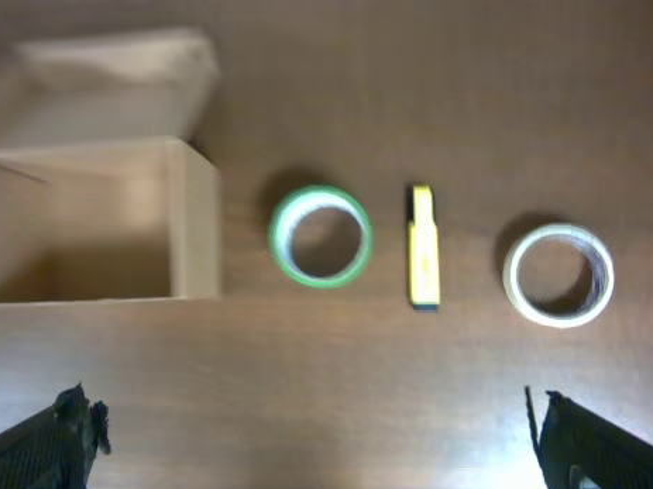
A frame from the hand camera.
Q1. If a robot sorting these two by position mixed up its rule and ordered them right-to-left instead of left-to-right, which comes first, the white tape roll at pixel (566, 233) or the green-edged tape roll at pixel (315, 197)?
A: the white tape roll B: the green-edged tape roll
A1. A

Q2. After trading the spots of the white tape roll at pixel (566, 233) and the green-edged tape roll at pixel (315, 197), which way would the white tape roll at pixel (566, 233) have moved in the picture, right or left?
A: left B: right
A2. A

